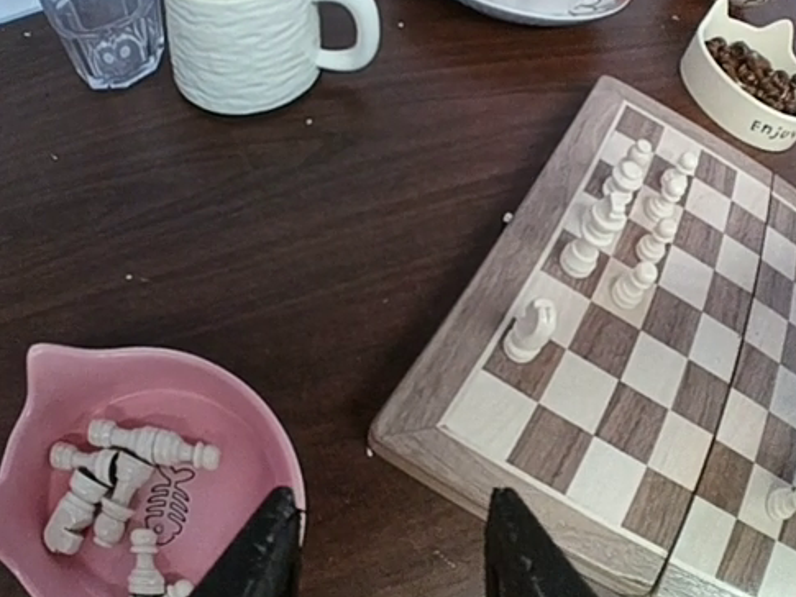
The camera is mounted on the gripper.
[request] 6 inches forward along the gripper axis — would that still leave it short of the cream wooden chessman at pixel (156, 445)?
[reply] Nope
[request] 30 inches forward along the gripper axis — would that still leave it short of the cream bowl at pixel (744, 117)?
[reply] Nope
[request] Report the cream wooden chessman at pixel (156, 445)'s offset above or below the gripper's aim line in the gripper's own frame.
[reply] Down by 3.1 inches
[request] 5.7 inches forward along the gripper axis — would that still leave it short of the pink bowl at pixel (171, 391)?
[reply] Nope
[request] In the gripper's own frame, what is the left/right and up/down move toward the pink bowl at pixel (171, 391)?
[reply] Left by 3.9 inches and down by 2.8 inches
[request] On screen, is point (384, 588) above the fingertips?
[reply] Nope
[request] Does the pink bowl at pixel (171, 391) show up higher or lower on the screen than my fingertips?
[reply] Higher
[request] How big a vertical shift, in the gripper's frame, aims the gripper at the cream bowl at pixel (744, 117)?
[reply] Up by 0.6 inches
